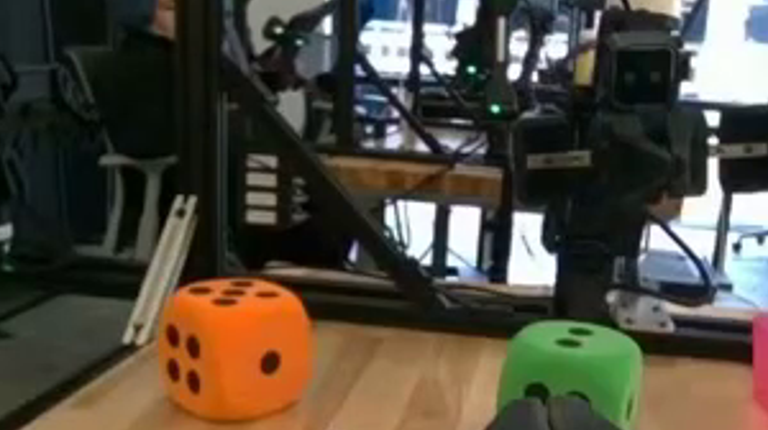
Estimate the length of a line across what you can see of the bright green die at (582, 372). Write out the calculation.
True size ≈ 8.3 cm
Edge pixels: (508, 360), (639, 382)
Apparent size = √((639 - 508)² + (382 - 360)²) = 133 px
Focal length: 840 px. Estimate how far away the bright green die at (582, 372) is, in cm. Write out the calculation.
Distance from the camera = focal length · true size / apparent size = 840 · 8.3 / 133 = 52.4 cm
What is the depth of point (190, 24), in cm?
72.1
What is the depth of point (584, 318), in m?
0.75
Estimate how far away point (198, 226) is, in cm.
76.9
